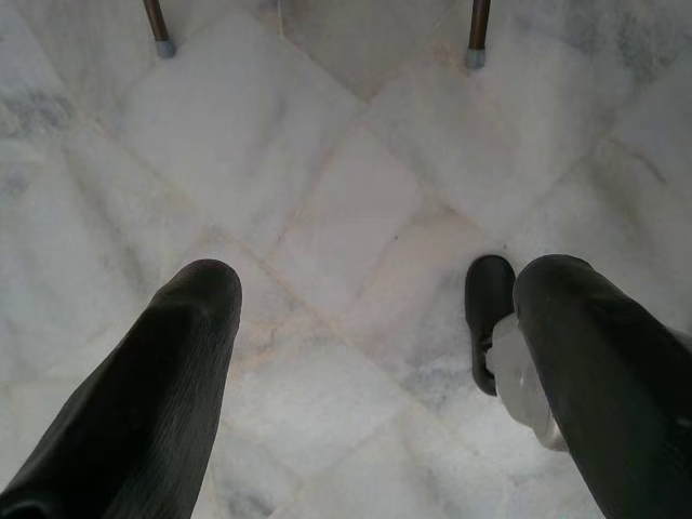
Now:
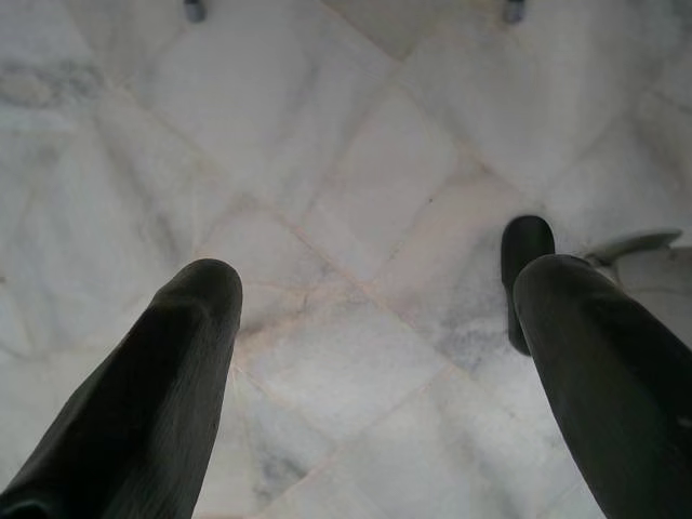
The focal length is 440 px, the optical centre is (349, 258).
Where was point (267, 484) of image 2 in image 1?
out of view
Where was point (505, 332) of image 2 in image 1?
[469, 370]
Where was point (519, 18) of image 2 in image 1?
[480, 65]
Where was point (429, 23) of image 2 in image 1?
[395, 66]
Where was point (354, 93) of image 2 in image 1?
[321, 132]
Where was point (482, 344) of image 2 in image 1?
[447, 381]
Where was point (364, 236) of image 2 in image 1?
[331, 272]
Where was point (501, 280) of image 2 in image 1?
[465, 318]
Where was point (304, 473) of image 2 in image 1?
[270, 510]
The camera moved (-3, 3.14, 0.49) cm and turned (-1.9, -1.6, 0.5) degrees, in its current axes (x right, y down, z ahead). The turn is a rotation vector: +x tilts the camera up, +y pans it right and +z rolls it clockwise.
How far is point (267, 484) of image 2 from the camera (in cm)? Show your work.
Match in image 1: out of view, so can't triangulate
Depth by eye ≈ 70.1 cm
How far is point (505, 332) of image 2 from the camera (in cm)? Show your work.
Match in image 1: (469, 370)
Lens distortion: small
With the camera's turn undone = (469, 370) rotated by (1.9, 1.6, -0.5) degrees = (482, 354)
Parallax in x = 482 − 505 = -23 px
Pixels from centre = 482 − 349 = 133 px
Depth = (focal length × move right − pixels from centre × move ahead) ÷ parallax = (440 × (-3) − 133 × 0.49) ÷ (-23) = (-1320 − 65.17) ÷ (-23) = -1385.17 ÷ (-23) = 60.2 cm
